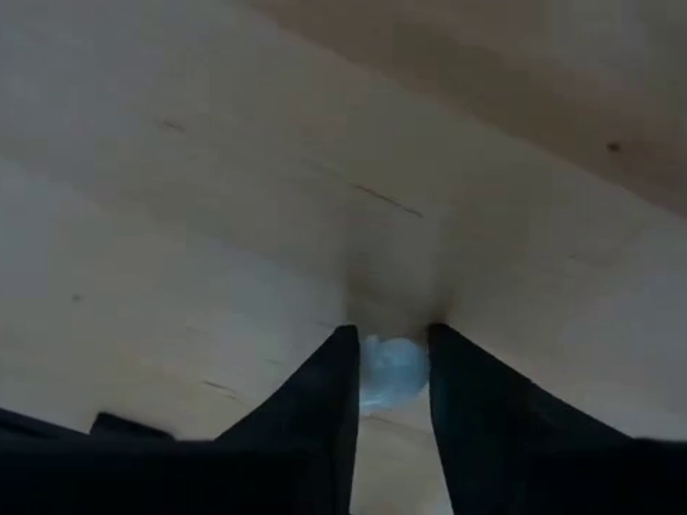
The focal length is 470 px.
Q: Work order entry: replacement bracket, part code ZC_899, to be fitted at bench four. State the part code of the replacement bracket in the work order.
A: The part code is ZC_899.
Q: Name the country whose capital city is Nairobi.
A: Nairobi is the capital of Kenya.
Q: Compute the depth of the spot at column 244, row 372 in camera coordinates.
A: 11cm
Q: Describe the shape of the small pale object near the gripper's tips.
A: It has a rounded shape.
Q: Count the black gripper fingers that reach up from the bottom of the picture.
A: There are two black gripper fingers.
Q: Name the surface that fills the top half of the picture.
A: a light wooden surface
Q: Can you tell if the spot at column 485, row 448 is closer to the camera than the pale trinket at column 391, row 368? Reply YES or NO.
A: YES
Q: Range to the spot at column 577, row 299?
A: 9cm
